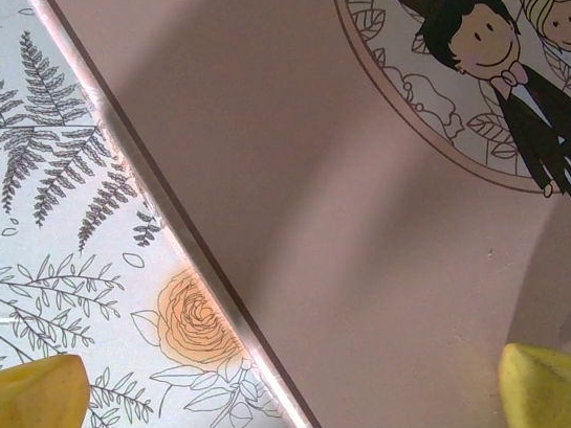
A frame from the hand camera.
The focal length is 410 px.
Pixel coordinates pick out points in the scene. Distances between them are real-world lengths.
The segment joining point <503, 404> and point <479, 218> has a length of 4.4 centimeters.
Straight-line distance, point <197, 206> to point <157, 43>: 4.1 centimeters.
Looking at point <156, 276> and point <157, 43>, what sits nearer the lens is point <157, 43>.
